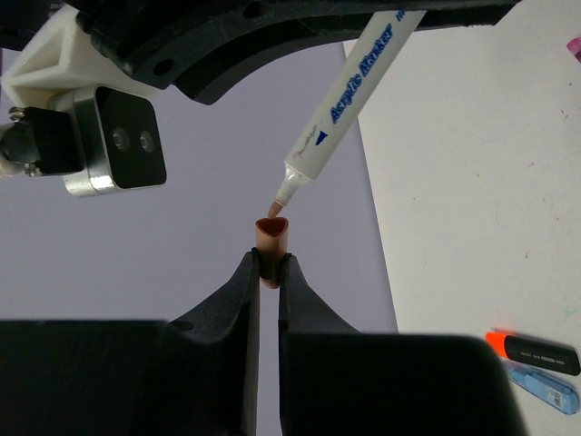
At what distance from the camera does the small dark-red pen cap at pixel (271, 238) appear? In camera coordinates, the small dark-red pen cap at pixel (271, 238) has a depth of 13.4 cm.
Which one is farther, camera-wise: the point at (502, 34) or the point at (417, 214)? Comparing how far the point at (502, 34) and the point at (417, 214) are from the camera, the farther is the point at (417, 214).
Please tell me the depth of the light-blue marker at pixel (545, 386) as seen from the camera. The light-blue marker at pixel (545, 386) appears at a camera distance of 35.3 cm.
Order the point at (377, 152) and the point at (96, 54) by distance to the camera: which is closest? In this photo, of the point at (377, 152) and the point at (96, 54), the one closer to the camera is the point at (96, 54).
The point at (474, 101) is how far from the camera? The point at (474, 101) is at a depth of 41.0 cm.
distance from camera to the point at (270, 346)? The point at (270, 346) has a depth from the camera of 65.4 cm.
I'd like to know the distance between the point at (417, 214) and the light-blue marker at pixel (545, 386). From the point at (417, 214) to the light-blue marker at pixel (545, 386) it is 28.0 cm.
How far does the camera sit from the point at (214, 399)? In this image, the depth of the point at (214, 399) is roughly 6.1 cm.
